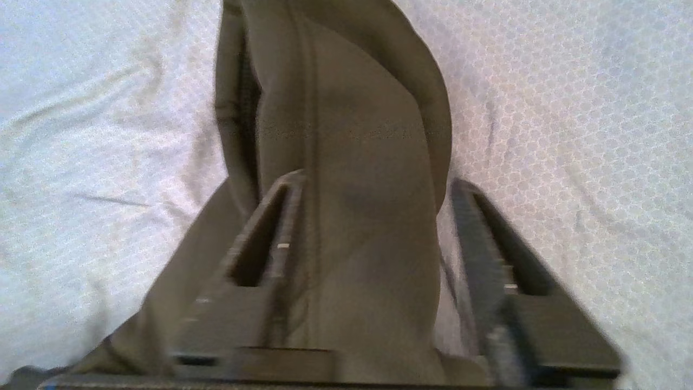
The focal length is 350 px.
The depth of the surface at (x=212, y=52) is 329 millimetres.
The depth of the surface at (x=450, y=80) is 273 millimetres.
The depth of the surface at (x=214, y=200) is 294 millimetres.
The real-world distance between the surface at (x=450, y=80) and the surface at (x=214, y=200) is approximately 216 millimetres.
